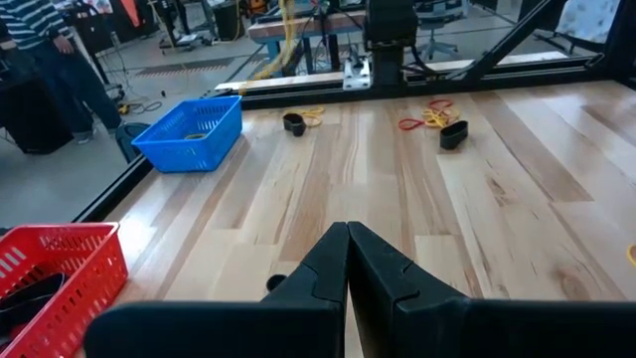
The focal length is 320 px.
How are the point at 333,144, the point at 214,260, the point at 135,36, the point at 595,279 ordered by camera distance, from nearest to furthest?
the point at 595,279
the point at 214,260
the point at 333,144
the point at 135,36

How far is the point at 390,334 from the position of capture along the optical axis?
6.2 centimetres

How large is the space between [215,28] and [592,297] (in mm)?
6020

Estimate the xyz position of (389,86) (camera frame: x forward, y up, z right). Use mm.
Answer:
(572, 170, 123)

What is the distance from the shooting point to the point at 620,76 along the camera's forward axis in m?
0.507

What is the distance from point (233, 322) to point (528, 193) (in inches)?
14.54

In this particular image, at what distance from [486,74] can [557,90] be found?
11.1cm

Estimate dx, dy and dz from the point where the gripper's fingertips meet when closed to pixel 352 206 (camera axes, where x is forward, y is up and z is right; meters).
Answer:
(0.241, -0.008, 0.025)

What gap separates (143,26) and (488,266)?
6.630 metres

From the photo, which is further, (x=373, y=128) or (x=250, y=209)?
(x=373, y=128)

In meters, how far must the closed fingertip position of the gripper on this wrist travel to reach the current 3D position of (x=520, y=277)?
0.212

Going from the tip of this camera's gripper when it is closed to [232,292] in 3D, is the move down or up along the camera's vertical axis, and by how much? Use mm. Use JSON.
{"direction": "down", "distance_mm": 77}

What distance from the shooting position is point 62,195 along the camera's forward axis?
2177 mm

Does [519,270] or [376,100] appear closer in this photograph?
[519,270]

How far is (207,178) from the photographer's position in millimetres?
438

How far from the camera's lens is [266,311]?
0.114ft

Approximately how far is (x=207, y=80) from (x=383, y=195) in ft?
12.704

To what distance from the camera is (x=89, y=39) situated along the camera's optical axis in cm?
413.5

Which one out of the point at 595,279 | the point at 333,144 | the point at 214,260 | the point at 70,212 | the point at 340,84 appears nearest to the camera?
the point at 595,279

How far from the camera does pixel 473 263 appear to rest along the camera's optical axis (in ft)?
0.884

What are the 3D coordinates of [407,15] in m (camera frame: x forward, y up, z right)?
(0.493, 0.256, 0.135)

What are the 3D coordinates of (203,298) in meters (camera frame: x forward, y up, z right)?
(0.277, -0.101, -0.101)

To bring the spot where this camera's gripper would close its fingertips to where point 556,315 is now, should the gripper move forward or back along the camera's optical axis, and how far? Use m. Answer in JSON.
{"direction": "back", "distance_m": 0.074}

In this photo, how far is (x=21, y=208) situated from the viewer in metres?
2.099

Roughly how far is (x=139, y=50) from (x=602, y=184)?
6345 millimetres

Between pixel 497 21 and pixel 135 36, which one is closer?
pixel 497 21

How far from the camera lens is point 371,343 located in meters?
0.075
